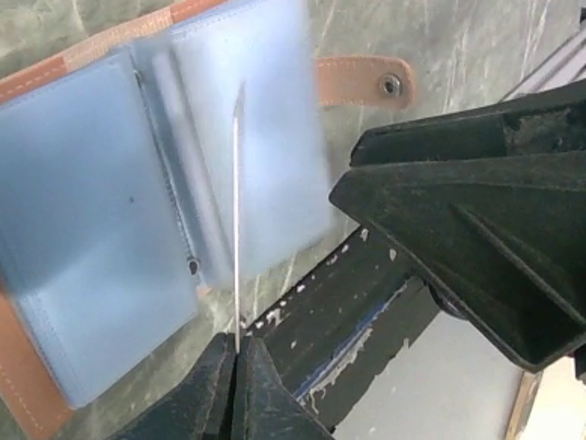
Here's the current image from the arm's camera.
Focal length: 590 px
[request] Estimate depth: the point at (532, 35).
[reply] 48.0cm
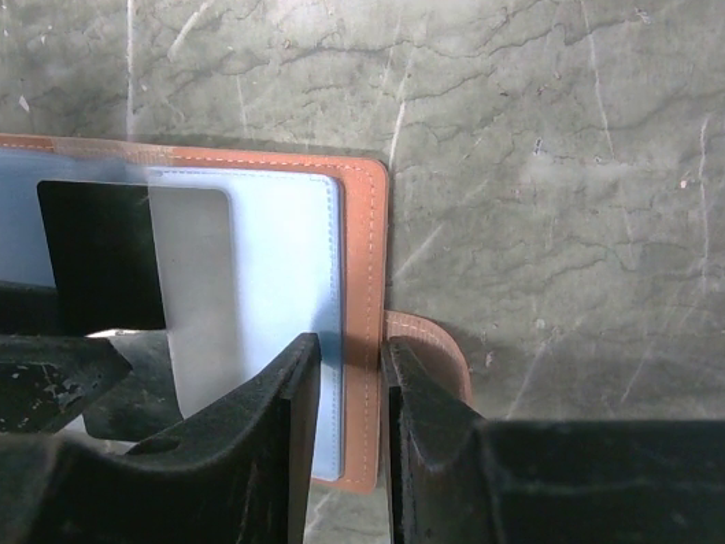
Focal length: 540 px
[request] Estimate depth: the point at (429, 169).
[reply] 13.2cm
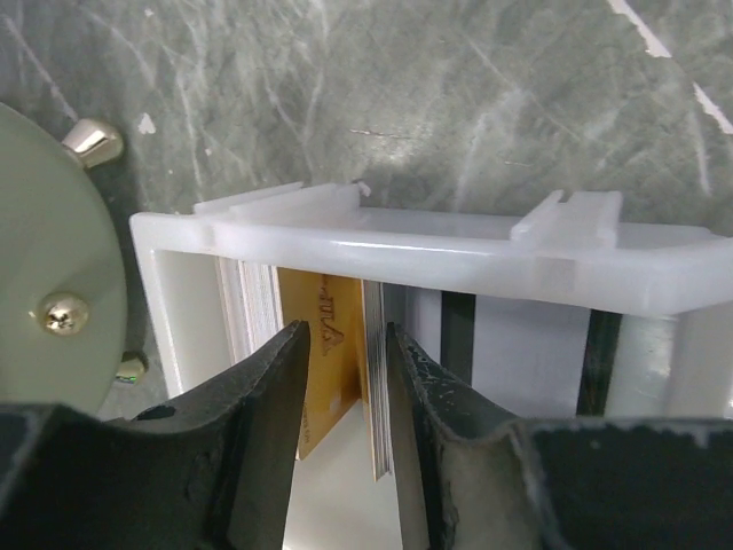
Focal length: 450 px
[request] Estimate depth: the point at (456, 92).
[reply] 15.4cm
